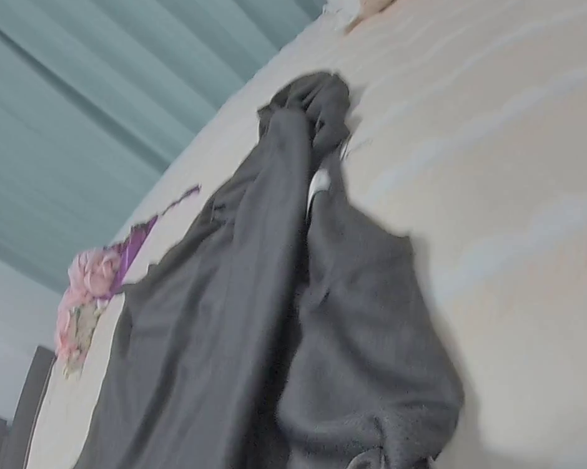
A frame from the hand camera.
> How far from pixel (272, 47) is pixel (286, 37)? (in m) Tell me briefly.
Around 0.08 m.
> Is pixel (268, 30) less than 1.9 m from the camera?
Yes
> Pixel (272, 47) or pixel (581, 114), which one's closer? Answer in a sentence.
It looks like pixel (581, 114) is nearer.
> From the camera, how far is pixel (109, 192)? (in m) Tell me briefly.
About 1.99 m.
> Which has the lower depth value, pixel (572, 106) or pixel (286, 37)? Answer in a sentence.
It looks like pixel (572, 106) is nearer.
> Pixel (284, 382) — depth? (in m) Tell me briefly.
Maybe 0.13 m.
